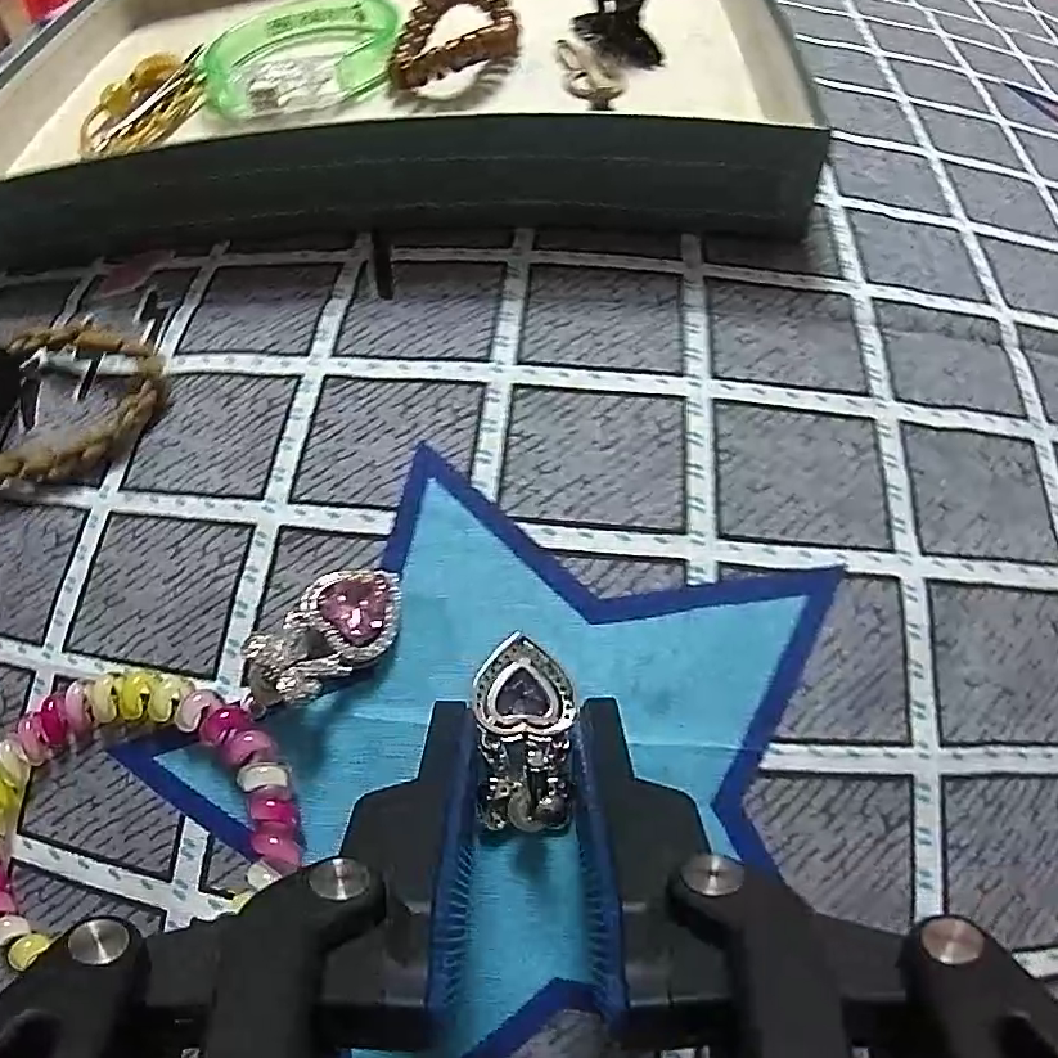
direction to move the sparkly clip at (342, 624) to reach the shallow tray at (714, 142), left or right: right
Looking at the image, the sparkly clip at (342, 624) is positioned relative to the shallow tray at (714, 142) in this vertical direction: down.
